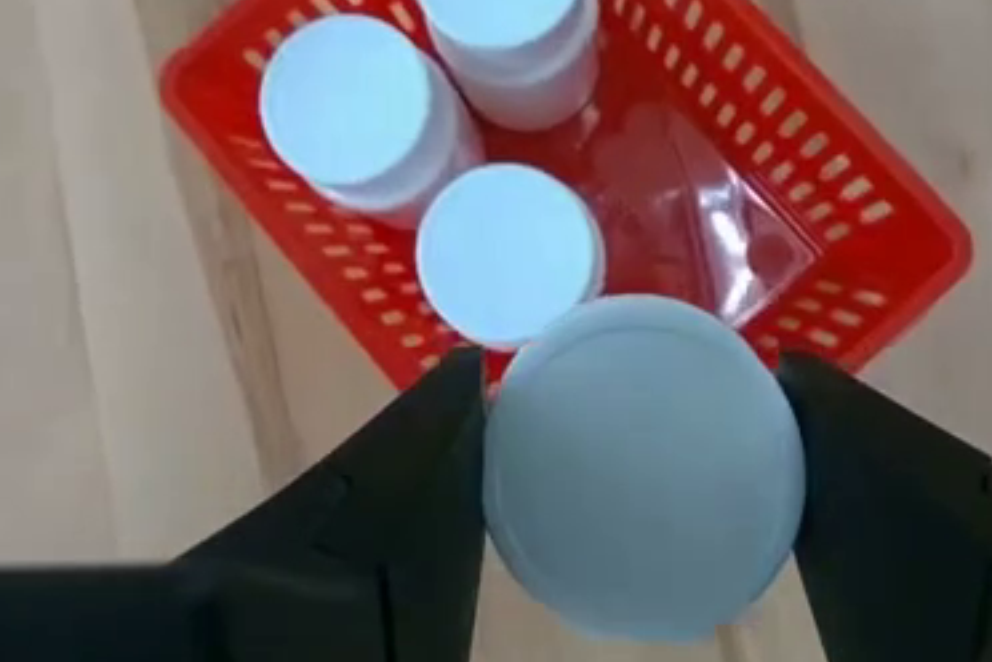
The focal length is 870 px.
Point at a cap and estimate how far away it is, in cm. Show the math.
Pixel: (641, 431)
Opposite edges: (645, 297), (645, 639)
Apparent span = 639 - 297 = 342 px
Real span ~ 3.5 cm
Distance = focal length * real span / apparent span = 870 * 3.5 / 342 = 8.9 cm
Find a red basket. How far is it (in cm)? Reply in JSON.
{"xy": [700, 54], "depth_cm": 21.5}
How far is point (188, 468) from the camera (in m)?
0.243
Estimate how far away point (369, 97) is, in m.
0.175
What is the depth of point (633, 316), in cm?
9.5
